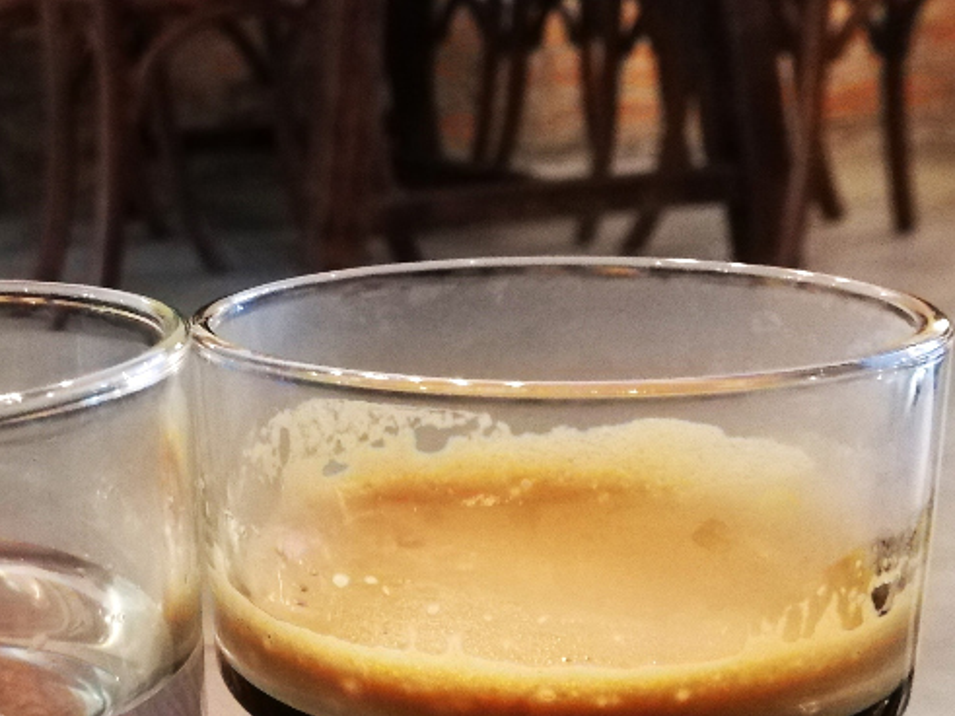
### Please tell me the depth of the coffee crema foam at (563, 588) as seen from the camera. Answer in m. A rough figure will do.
about 0.26 m

